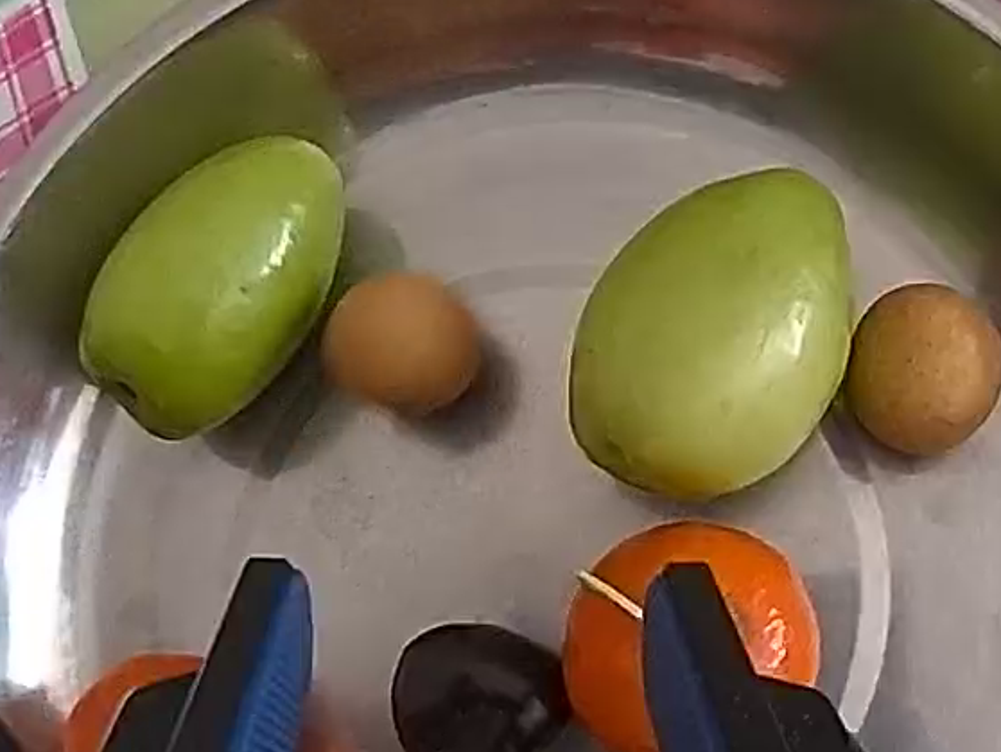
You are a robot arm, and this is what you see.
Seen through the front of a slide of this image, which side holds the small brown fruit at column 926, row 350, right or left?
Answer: Right.
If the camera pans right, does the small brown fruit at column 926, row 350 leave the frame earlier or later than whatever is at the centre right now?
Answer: Later.
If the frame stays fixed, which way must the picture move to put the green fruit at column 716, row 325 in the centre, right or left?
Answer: Left.
